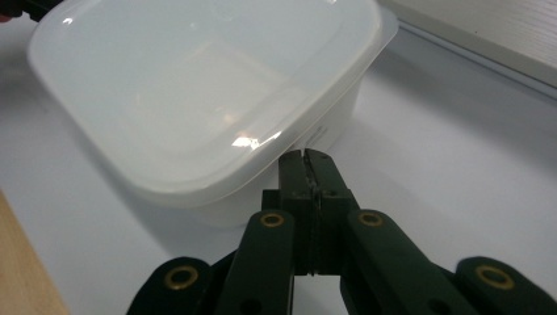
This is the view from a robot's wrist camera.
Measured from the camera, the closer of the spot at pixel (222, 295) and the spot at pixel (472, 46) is the spot at pixel (222, 295).
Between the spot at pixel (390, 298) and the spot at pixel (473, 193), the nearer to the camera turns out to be the spot at pixel (390, 298).
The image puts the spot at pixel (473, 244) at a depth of 12.6 centimeters.
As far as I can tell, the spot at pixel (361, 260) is 6.1 centimeters from the camera.
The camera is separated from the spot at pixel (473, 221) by 13.1 centimeters.
